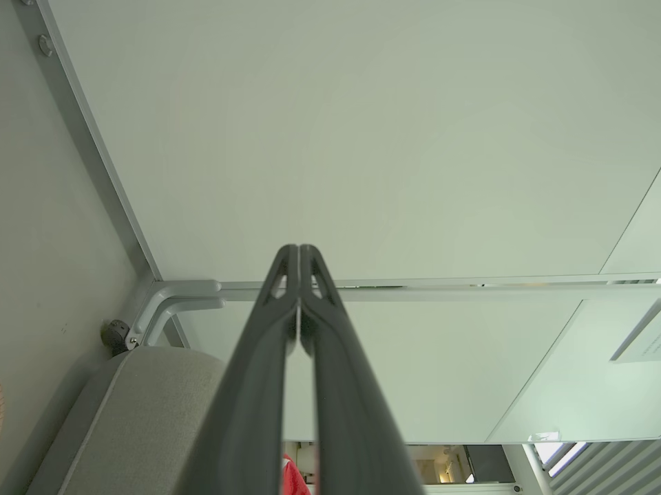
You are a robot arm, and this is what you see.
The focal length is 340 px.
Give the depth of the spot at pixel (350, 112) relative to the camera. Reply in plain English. Relative to the camera, the spot at pixel (350, 112) sits at a depth of 23.1 inches.
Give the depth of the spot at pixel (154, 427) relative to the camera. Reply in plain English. Relative to the camera, the spot at pixel (154, 427) sits at a depth of 20.1 inches.
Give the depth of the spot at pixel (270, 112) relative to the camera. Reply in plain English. Relative to the camera, the spot at pixel (270, 112) sits at a depth of 22.7 inches.
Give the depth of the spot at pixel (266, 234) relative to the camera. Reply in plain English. Relative to the camera, the spot at pixel (266, 234) sits at a depth of 29.7 inches.
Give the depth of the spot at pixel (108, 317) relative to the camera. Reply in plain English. Relative to the camera, the spot at pixel (108, 317) sits at a depth of 27.9 inches.
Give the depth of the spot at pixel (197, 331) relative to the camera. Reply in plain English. Relative to the camera, the spot at pixel (197, 331) sits at a depth of 37.7 inches.
